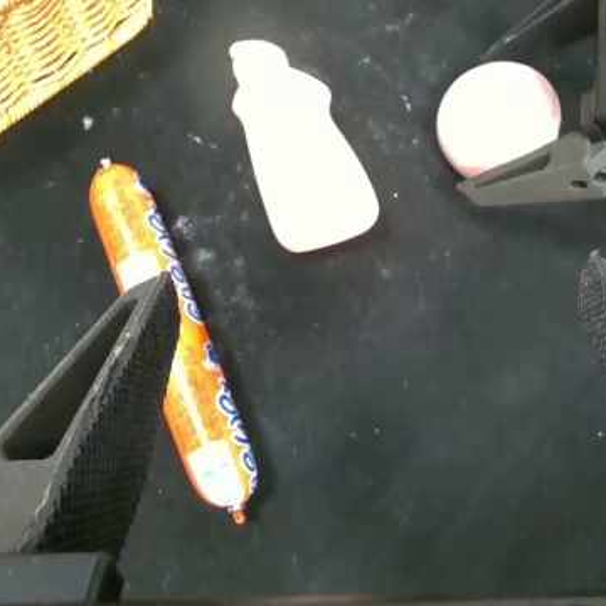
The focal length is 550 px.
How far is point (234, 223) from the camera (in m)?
0.280
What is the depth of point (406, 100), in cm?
32.1
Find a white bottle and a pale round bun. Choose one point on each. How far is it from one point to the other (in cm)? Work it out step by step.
White bottle: at (317, 191), depth ~ 26.6 cm
Pale round bun: at (500, 111), depth ~ 29.1 cm
Gap in the image plane ~ 10.9 cm
Depth gap = 29.1 - 26.6 = 2.5 cm
Straight-line distance = sqrt(gap in the image plane**2 + depth gap**2) = sqrt(10.9**2 + 2.5**2) = 11.2 cm
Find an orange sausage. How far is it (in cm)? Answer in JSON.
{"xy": [201, 406], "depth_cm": 22.8}
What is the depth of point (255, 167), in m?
0.273
